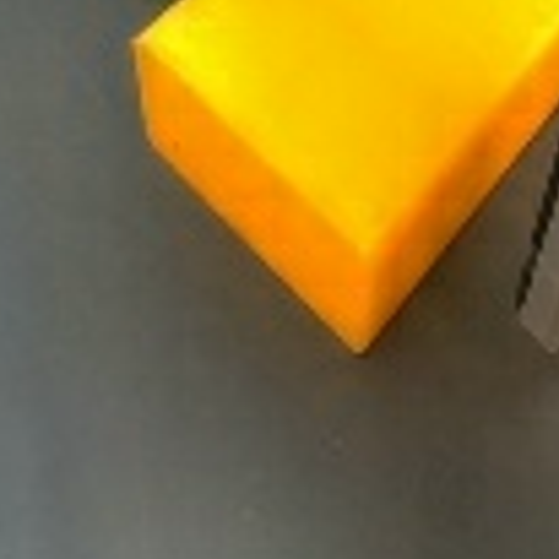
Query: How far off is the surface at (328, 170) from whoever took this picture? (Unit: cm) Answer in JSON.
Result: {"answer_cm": 12.9}
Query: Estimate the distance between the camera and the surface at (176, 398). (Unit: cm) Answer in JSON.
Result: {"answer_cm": 13.4}
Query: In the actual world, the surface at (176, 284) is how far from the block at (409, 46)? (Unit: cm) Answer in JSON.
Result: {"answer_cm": 4.9}
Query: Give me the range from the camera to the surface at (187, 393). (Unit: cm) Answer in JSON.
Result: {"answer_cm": 13.5}
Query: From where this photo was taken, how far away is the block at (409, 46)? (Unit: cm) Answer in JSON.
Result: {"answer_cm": 14.1}
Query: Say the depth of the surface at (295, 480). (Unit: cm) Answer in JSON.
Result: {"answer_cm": 12.8}
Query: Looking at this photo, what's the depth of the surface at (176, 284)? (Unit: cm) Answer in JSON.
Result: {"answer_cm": 14.4}
